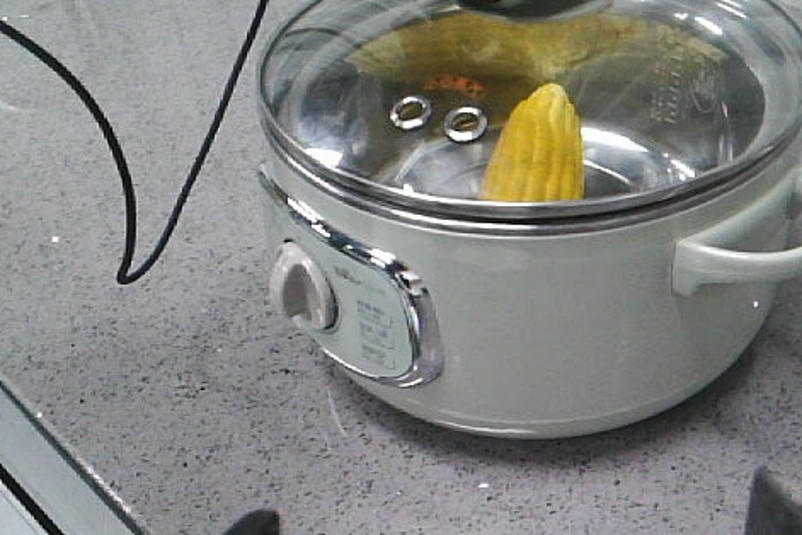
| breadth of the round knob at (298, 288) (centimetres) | 3.6 |
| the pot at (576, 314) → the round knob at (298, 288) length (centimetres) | 11.9 |
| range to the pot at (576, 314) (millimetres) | 316 |
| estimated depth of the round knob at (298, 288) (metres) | 0.351 |
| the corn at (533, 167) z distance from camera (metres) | 0.396 |
